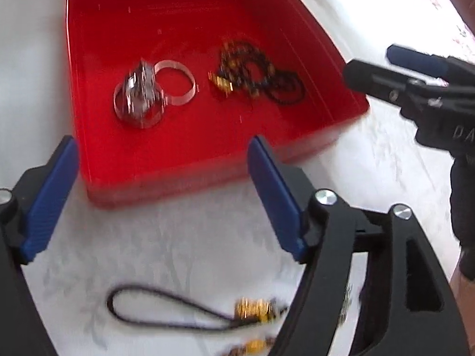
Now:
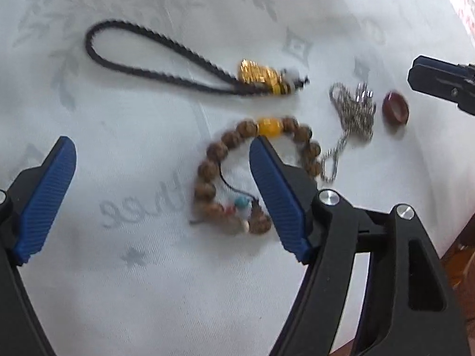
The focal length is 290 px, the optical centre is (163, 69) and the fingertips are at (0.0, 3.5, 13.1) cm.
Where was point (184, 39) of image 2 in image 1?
[191, 291]
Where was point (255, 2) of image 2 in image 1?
[254, 238]
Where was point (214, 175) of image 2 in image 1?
out of view
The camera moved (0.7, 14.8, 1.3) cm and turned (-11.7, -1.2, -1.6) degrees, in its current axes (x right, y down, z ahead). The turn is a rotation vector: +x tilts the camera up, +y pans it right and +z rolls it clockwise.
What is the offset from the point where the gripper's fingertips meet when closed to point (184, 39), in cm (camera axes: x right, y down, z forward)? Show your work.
Same point in image 1: (191, 291)
Lens distortion: too large to triangulate
Depth ~ 18.5 cm
Right of the camera = (x - centre x) * depth / focal length = (184 - 163) * 18.5 / 290 = 1.3 cm
Down from the camera = (y - centre y) * depth / focal length = (39 - 69) * 18.5 / 290 = -1.9 cm
From the fingertips = (right, down, depth) - fingertips = (1.3, -1.9, 18.5) - (0.0, 3.5, 13.1) = (1.3, -5.4, 5.4) cm
If I closed now, would that point be between the fingertips? no
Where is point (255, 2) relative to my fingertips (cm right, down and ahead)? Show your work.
Same point in image 1: (254, 238)
Lens distortion: too large to triangulate
Depth ~ 21.0 cm
Right of the camera ~ 7.1 cm
Down from the camera ~ -5.2 cm
From the fingertips = (right, down, depth) - fingertips = (7.1, -5.2, 21.0) - (0.0, 3.5, 13.1) = (7.1, -8.7, 7.9) cm
If I closed now, would that point be between the fingertips? no
